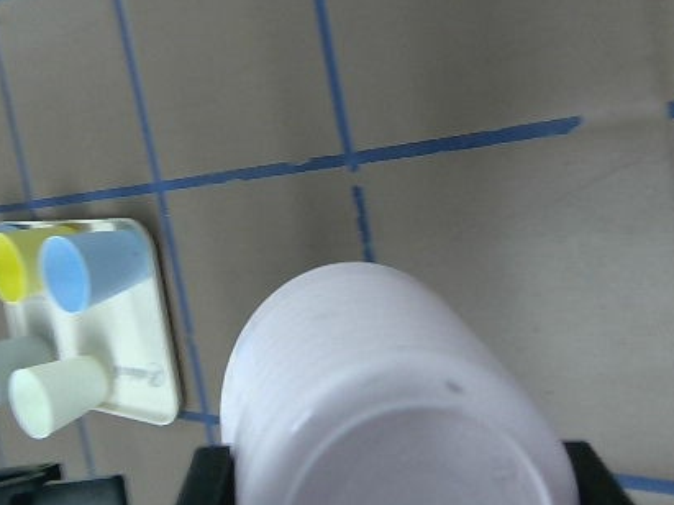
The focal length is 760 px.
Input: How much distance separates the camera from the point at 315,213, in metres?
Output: About 0.625 m.
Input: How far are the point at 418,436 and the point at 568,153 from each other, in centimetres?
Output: Around 39.4 cm, point to point.
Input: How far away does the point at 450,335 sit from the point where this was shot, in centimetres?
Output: About 14.3 cm.
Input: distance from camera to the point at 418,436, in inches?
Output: Roughly 4.8 in.
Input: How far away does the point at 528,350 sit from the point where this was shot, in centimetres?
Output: It's 53.4 cm away.
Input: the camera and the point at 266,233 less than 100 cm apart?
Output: Yes
